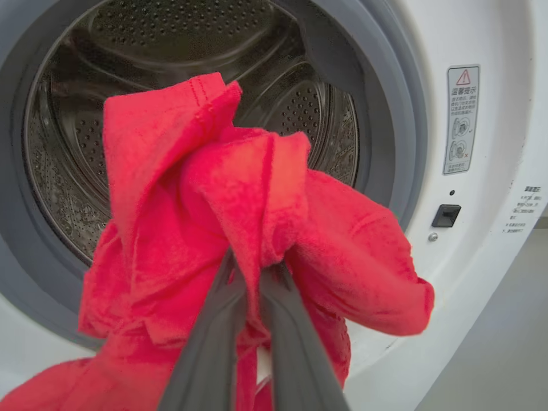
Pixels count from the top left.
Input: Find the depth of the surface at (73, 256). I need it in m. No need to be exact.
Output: 0.26 metres
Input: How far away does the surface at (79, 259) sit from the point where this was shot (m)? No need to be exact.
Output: 0.27 metres
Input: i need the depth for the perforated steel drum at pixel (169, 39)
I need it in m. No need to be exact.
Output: 0.40 metres
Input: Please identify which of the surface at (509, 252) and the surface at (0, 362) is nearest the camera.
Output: The surface at (0, 362)
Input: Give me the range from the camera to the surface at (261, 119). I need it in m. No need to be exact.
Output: 0.52 metres
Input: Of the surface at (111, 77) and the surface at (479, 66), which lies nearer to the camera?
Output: The surface at (479, 66)
